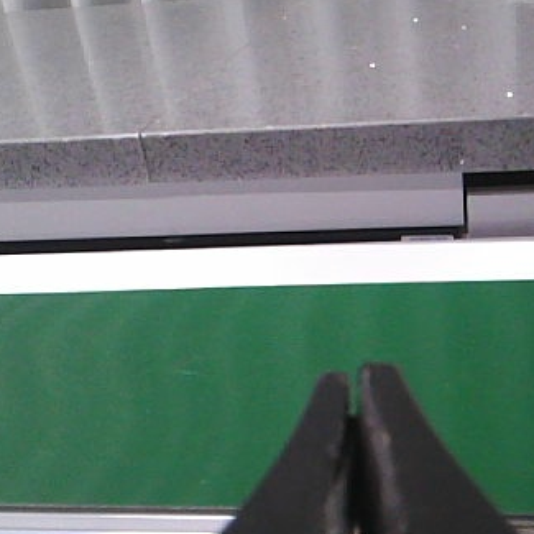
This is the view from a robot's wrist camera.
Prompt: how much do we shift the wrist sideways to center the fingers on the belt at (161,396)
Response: 0.082 metres left

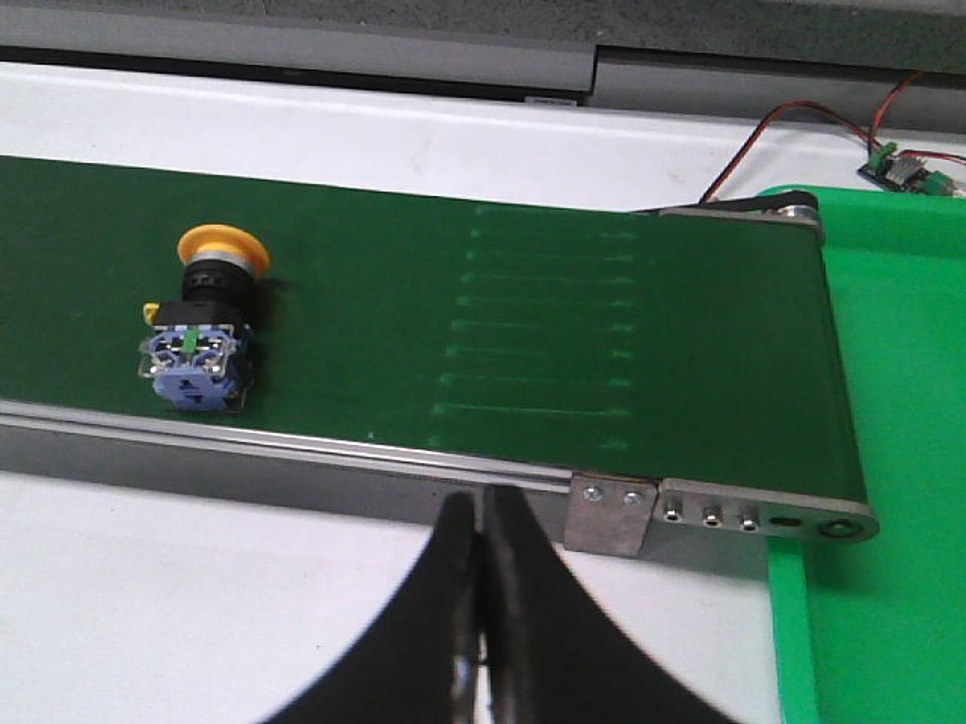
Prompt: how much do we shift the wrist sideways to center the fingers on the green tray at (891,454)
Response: 0.194 metres right

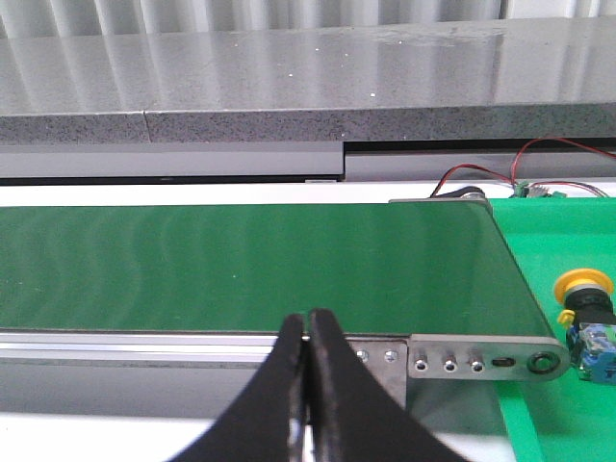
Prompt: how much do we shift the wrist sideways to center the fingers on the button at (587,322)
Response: 0.178 metres right

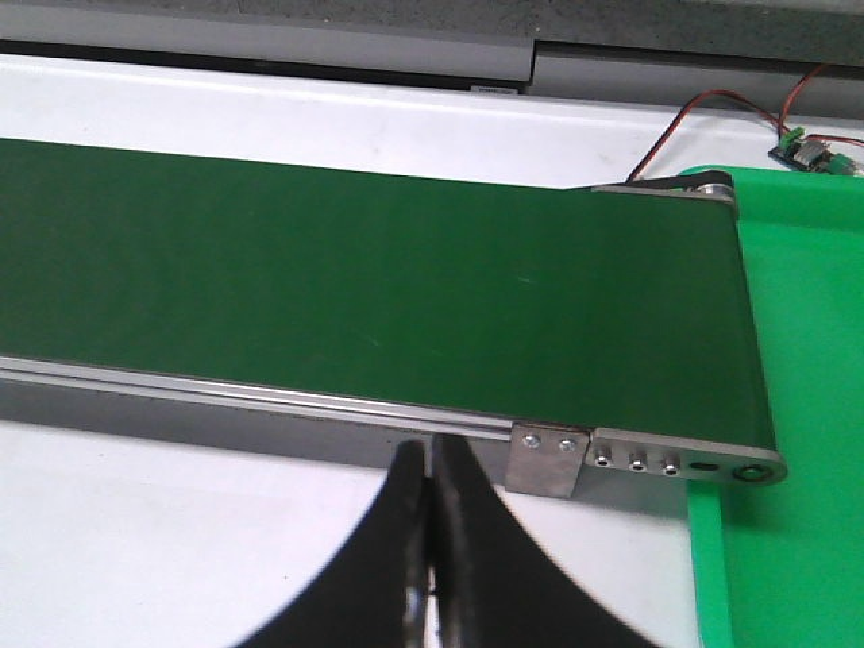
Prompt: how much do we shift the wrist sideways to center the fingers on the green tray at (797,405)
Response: 0.194 metres right

